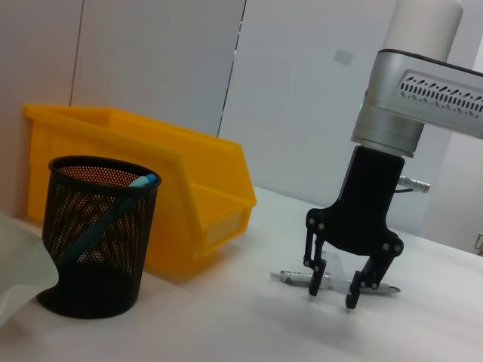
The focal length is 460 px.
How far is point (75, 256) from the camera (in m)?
0.33
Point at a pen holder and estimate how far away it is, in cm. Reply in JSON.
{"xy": [98, 219], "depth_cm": 32.2}
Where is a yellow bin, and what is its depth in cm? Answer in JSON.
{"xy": [207, 200], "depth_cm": 53.2}
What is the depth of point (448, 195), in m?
2.32
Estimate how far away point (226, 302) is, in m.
0.41
